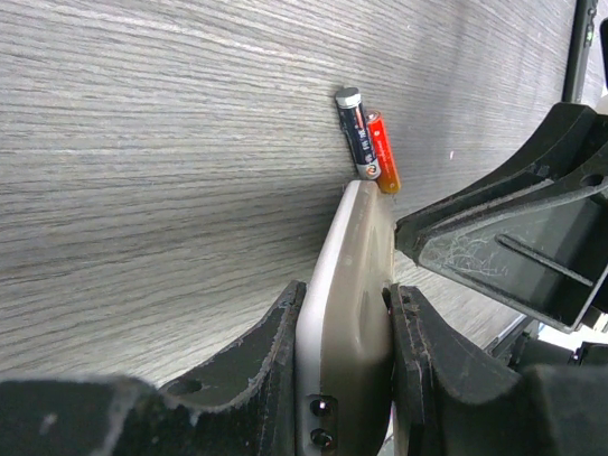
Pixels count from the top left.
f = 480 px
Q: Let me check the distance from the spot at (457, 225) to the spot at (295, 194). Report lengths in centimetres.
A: 6.5
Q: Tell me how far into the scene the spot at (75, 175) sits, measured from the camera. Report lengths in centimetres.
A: 12.8
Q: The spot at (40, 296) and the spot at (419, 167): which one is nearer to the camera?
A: spot at (40, 296)
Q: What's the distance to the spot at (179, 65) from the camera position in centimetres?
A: 14.2
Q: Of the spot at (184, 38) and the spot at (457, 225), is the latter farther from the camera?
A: yes
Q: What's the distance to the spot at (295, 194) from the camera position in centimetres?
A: 19.2
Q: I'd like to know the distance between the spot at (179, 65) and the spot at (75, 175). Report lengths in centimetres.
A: 4.2
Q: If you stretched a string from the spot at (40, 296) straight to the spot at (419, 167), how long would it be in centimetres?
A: 19.8
